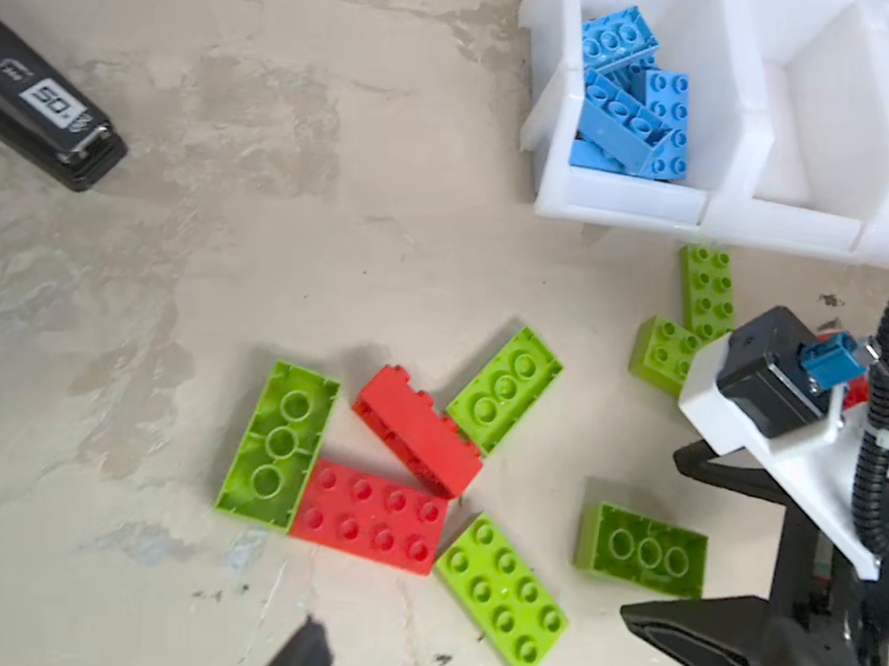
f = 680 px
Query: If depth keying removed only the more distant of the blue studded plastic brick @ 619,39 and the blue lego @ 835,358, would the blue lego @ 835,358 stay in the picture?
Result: Yes
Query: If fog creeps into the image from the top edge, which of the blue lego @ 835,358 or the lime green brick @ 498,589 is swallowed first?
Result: The blue lego
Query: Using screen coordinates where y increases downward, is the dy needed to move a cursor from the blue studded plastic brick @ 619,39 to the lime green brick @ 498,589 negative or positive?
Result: Positive
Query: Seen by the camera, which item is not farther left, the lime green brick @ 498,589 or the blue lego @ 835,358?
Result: The blue lego
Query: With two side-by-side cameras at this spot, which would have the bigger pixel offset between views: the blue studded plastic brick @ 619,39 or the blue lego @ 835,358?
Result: The blue lego
